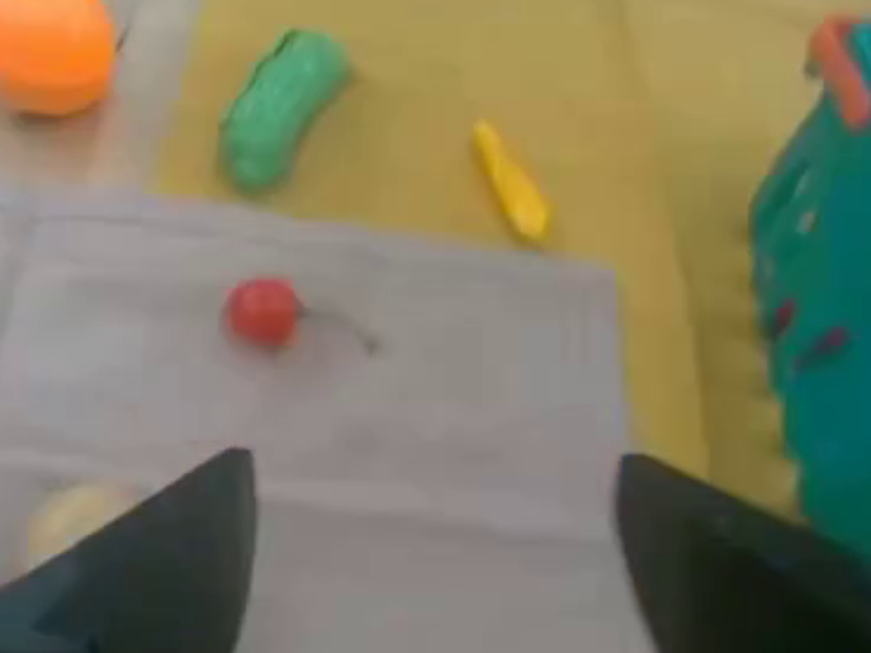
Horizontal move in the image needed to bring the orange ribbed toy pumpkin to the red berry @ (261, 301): right.
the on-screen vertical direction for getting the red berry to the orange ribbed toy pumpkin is up
